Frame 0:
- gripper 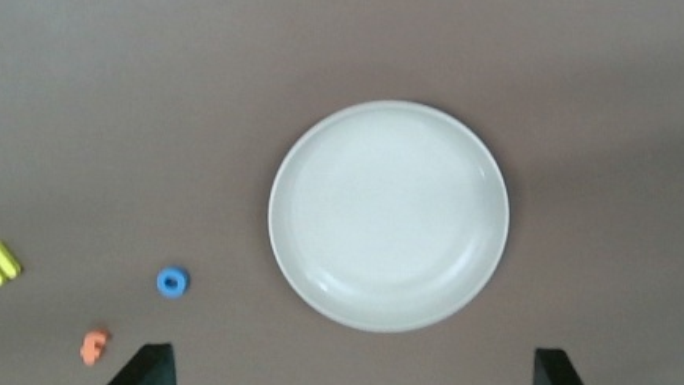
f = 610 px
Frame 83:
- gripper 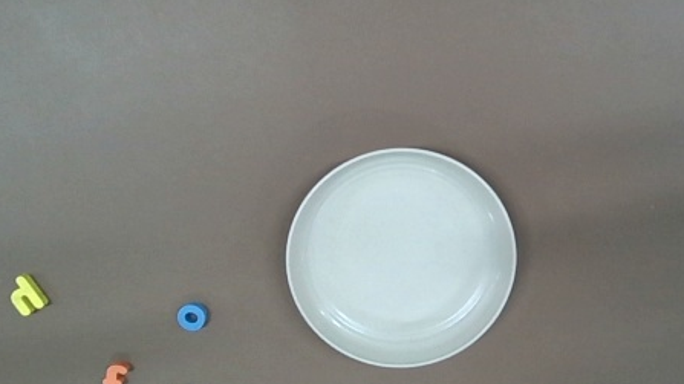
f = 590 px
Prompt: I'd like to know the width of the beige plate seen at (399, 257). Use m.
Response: Approximately 0.20 meters.

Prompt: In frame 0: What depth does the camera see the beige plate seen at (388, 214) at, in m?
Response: Approximately 0.52 meters.

